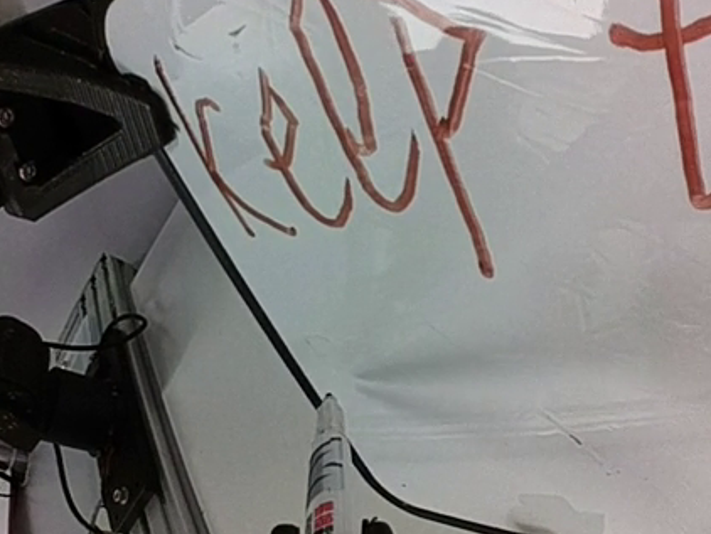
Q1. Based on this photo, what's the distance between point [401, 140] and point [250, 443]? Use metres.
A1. 0.277 metres.

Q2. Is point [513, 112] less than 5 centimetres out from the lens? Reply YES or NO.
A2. NO.

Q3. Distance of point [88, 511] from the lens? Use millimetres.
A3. 441 millimetres.

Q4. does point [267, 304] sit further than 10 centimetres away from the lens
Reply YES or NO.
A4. YES.

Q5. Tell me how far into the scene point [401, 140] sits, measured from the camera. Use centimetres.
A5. 11.0 centimetres.

